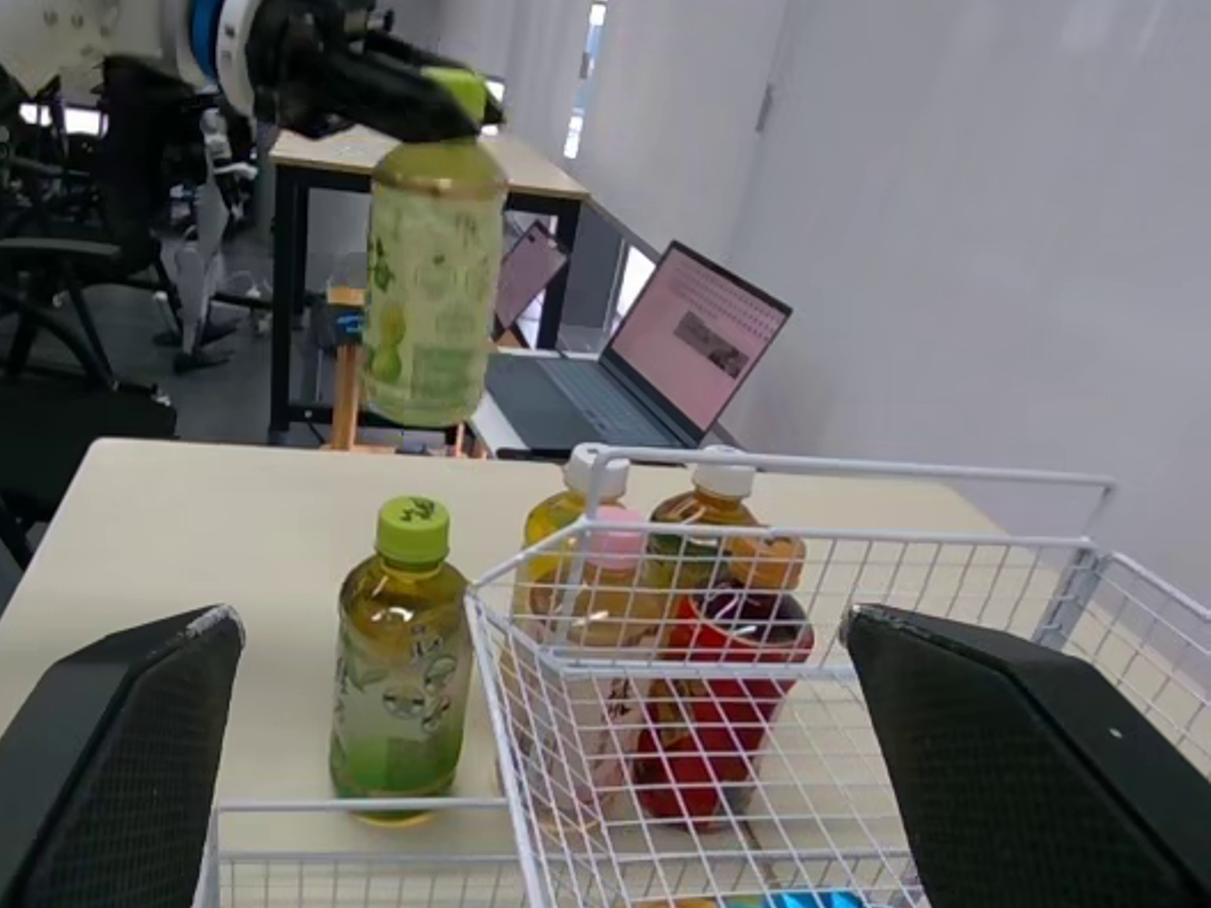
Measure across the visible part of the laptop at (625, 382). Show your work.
Physical span ≈ 35.5 cm
Endpoints: (528, 443), (767, 293)
Span in the image = √((767 − 528)² + (443 − 293)²) = 282 px
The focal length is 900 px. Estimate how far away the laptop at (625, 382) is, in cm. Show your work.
Depth = focal length × physical span / span in the image = 900 × 35.5 / 282 = 113.3 cm
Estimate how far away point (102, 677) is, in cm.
7.3
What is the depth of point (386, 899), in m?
0.379
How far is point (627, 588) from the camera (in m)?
0.374
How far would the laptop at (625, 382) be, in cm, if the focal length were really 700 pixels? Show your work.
Depth = focal length × physical span / span in the image = 700 × 35.5 / 282 = 88.1 cm
